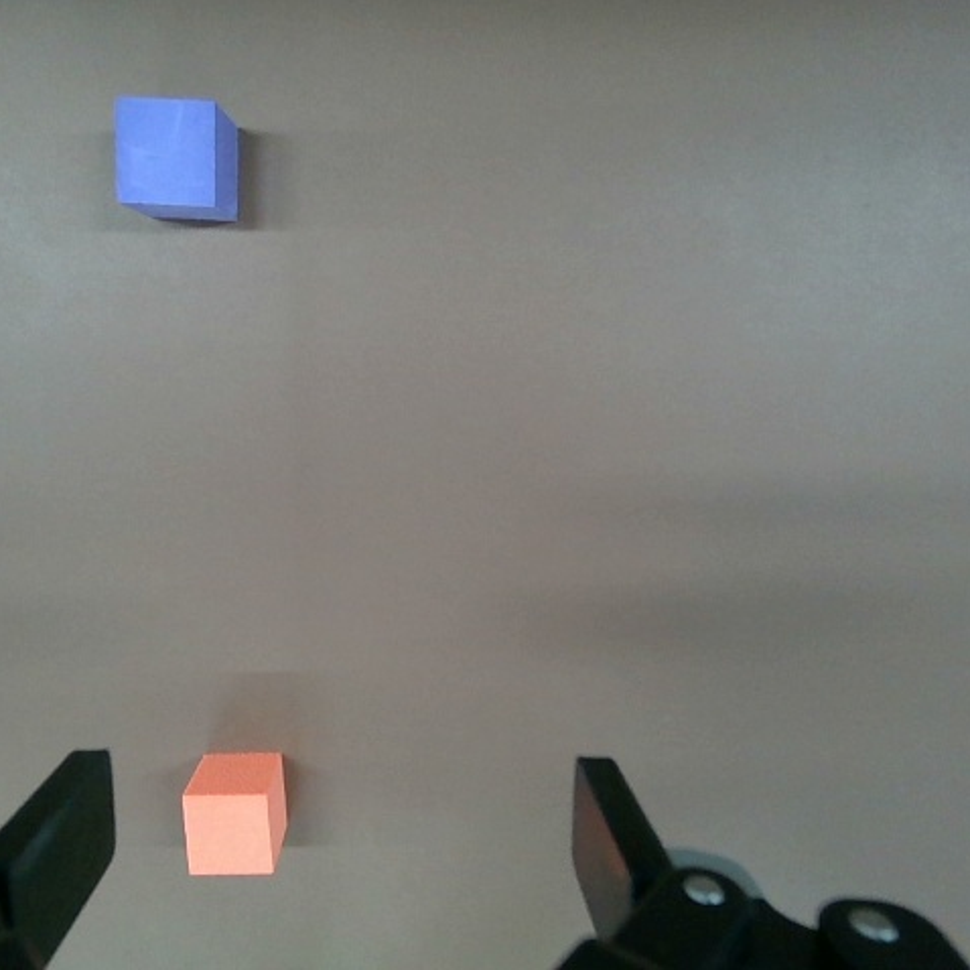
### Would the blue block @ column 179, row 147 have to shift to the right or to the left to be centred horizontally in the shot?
right

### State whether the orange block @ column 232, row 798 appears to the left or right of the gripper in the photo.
left

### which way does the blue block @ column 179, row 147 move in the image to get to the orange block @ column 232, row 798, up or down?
down

